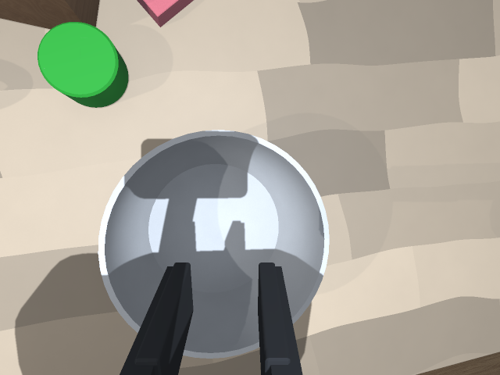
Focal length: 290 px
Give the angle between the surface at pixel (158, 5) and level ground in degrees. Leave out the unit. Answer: 0
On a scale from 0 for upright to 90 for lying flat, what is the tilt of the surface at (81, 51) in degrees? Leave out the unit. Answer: 90
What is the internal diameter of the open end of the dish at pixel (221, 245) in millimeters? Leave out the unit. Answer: 124
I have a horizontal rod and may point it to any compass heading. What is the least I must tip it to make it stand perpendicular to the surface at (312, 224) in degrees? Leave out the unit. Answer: 6
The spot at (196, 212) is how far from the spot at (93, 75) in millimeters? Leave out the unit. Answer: 110
